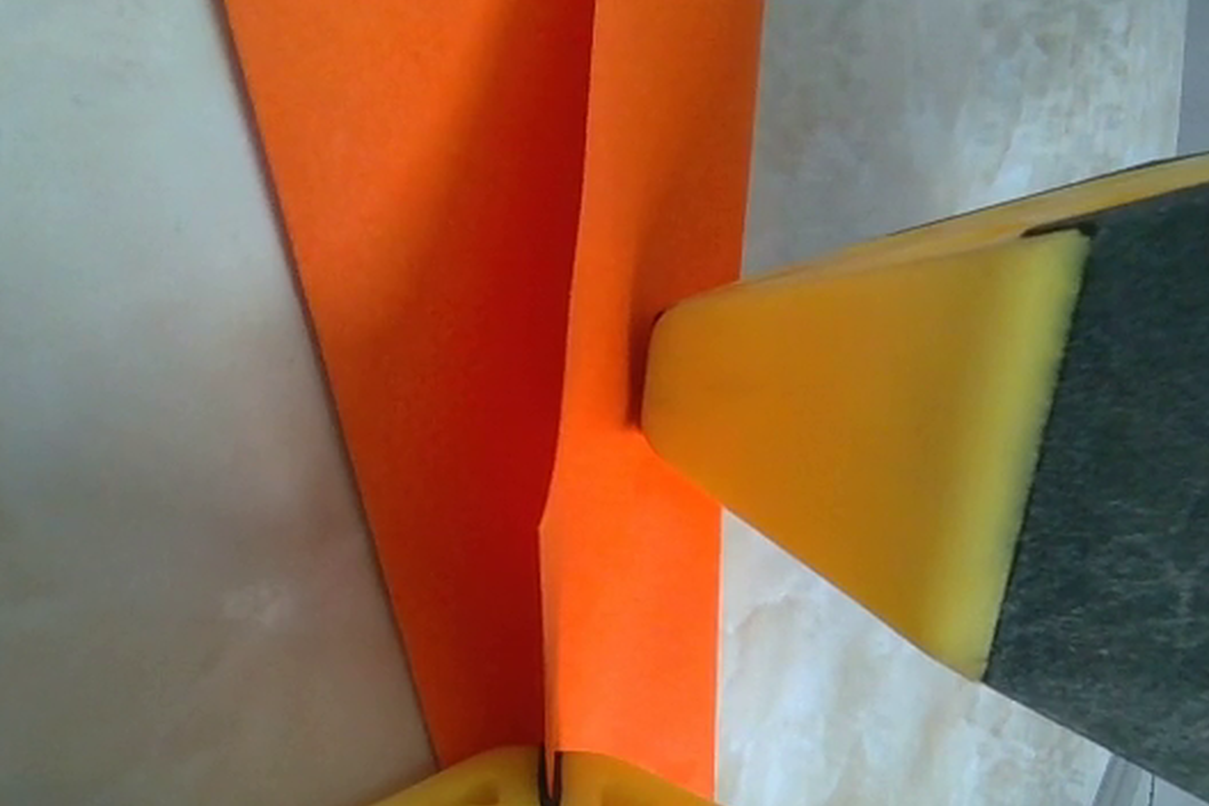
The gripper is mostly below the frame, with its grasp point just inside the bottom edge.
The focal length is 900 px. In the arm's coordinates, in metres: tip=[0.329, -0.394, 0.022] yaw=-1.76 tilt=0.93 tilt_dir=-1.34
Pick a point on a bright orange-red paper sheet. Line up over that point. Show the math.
Bright orange-red paper sheet: at (417, 51)
Where the gripper would land: (515, 784)
Error right in the picture ~ -0.015 m
Error up in the picture ~ 0.072 m
Picture right, in the arm's axes = (cos(yaw), sin(yaw)) = (cos(-1.76), sin(-1.76)) = (-0.188, -0.982)
Picture up, in the arm's axes = (-sin(yaw), cos(yaw)) = (0.982, -0.188)
Move = error right * picture right + error up * picture up = -0.015 * (-0.188, -0.982) + 0.072 * (0.982, -0.188) = (0.074, 0.001) m
New position = tip + move = (0.329, -0.394) + (0.074, 0.001) = (0.403, -0.393) m
Distance to move = sqrt(0.074**2 + 0.001**2) = 0.074 m
Lined up to begin with (within 0.02 m)? 0.074 >= 0.02, so no
